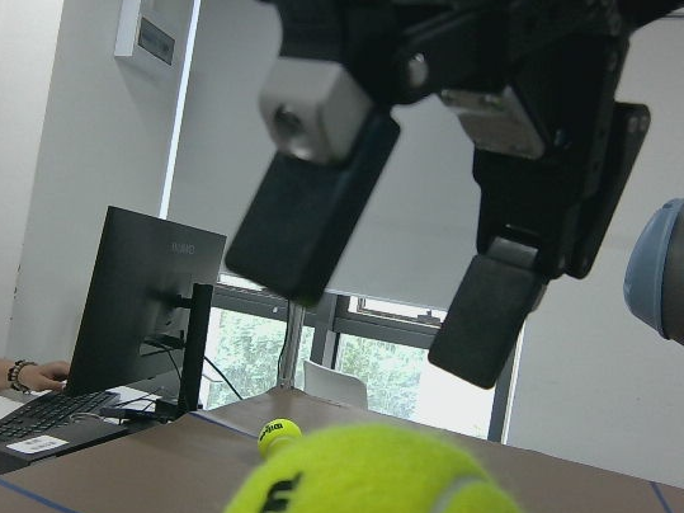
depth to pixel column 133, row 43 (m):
2.36
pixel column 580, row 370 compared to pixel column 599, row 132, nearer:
pixel column 599, row 132
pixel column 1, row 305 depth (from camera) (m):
2.00
